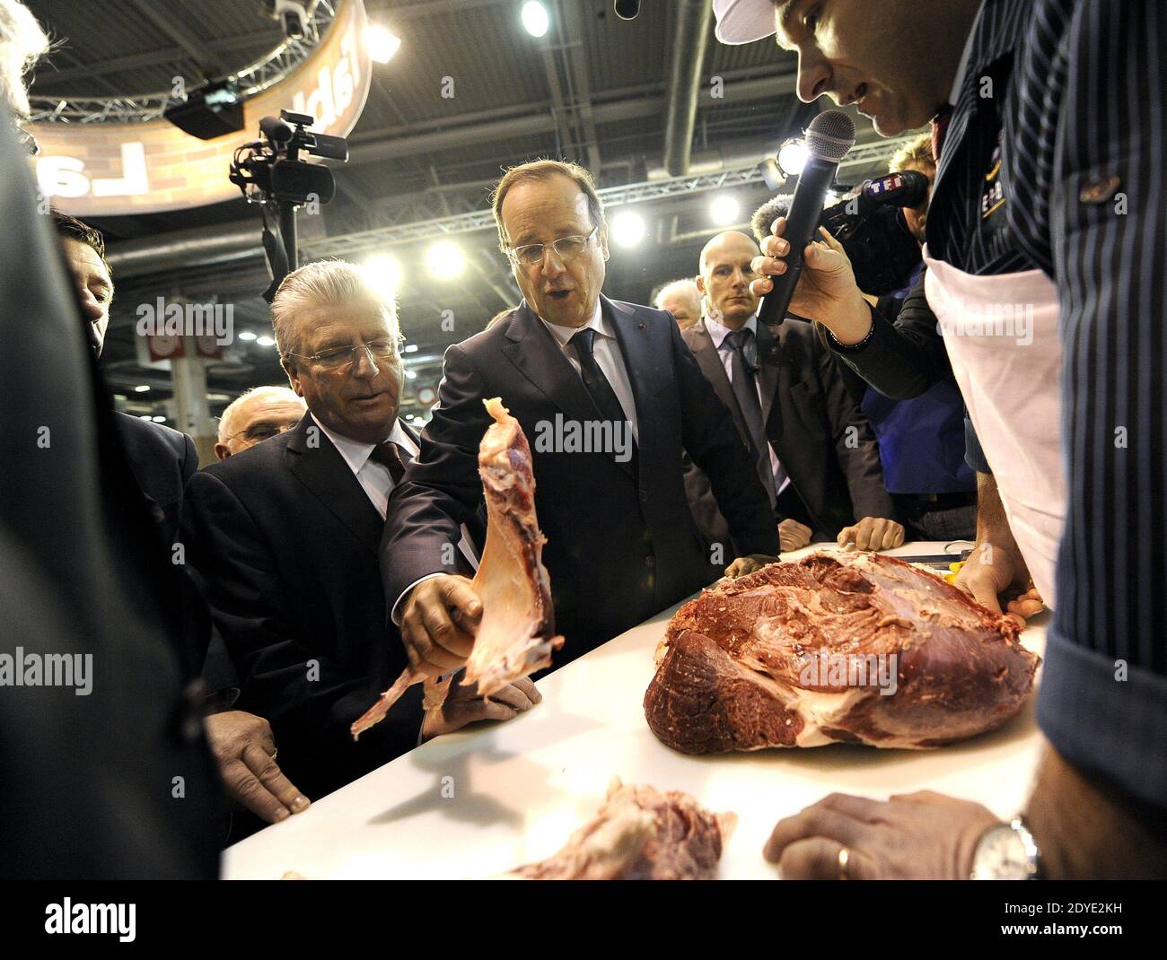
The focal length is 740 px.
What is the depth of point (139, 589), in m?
0.47
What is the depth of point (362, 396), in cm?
111.4
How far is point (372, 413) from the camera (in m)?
1.13
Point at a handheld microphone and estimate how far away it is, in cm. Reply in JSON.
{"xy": [809, 205], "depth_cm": 99.8}
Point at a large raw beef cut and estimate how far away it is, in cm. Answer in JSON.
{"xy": [833, 659], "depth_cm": 82.0}
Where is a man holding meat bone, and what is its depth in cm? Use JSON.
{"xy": [574, 486], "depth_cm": 110.1}
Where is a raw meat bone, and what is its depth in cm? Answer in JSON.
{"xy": [498, 579], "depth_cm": 83.1}
